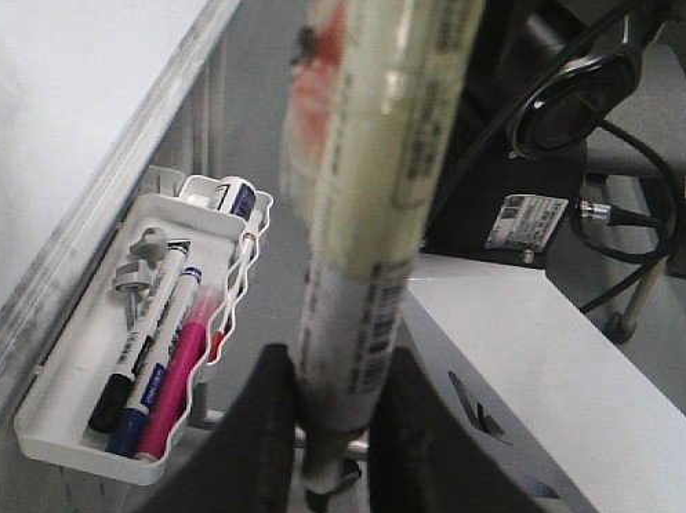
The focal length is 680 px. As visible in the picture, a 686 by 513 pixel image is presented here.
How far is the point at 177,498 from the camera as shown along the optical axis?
7.1 cm

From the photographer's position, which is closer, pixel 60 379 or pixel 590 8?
pixel 590 8

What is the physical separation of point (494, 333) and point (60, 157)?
0.935 feet

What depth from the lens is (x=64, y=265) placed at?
0.279 m

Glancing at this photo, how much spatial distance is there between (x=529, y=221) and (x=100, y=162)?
0.871 ft

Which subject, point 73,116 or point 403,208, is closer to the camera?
point 403,208

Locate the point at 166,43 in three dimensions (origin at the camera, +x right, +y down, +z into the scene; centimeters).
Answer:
(-10.1, -12.2, 38.2)

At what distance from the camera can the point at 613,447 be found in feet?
1.418

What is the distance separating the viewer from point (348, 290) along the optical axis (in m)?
0.083

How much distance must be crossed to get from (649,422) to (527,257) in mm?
127

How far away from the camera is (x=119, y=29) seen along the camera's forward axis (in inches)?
13.76

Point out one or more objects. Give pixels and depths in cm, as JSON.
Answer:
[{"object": "board", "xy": [18, 106], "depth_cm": 28.3}, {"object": "white box", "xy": [559, 408], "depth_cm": 43.9}, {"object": "white tray", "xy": [75, 408], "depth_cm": 40.8}, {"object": "white marker", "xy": [380, 135], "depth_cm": 7.1}]

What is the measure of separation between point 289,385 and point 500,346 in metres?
0.365

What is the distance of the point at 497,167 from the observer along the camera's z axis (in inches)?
15.83

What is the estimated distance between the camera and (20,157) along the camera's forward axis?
0.277 metres

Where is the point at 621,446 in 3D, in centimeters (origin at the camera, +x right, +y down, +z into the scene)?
(17.1, 11.6, 43.4)

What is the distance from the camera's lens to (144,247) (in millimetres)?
477

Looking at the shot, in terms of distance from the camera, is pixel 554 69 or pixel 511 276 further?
pixel 511 276
